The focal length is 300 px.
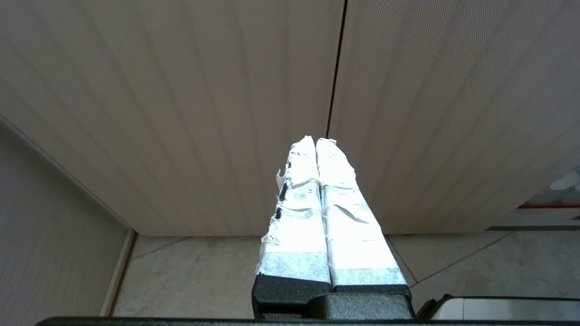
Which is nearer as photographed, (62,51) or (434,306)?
(62,51)

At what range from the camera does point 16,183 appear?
1.476 feet

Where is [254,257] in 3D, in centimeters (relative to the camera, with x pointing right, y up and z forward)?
(-9.3, -23.1, 74.5)

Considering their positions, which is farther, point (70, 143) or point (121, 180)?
point (121, 180)

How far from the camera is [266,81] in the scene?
12.96 inches

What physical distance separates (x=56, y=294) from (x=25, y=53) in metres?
0.437

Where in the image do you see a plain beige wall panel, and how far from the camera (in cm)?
(50, 226), 51.2 cm

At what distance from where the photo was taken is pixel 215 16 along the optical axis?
26.7cm

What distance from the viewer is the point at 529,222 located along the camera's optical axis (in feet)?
2.387

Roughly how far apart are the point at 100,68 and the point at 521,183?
663 millimetres

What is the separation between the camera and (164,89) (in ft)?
1.115

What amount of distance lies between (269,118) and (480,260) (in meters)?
0.681

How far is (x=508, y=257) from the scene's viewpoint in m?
0.738

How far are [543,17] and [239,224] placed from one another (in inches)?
23.21

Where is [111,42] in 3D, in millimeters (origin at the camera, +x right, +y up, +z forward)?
(-178, 122, 290)

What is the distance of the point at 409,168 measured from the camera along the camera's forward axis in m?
0.477

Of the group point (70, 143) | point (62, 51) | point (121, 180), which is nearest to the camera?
point (62, 51)

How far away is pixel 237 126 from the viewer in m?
0.392
